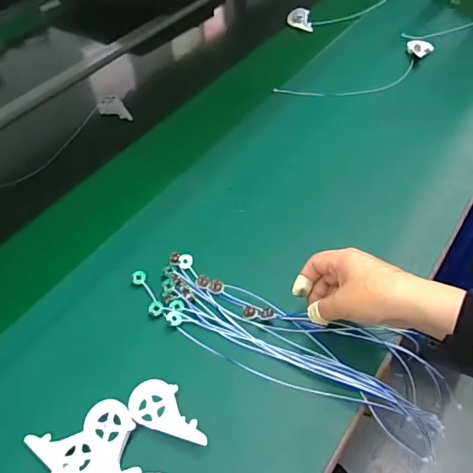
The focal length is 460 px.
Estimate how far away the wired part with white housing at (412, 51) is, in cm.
88.5
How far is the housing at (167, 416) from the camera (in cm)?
46.3
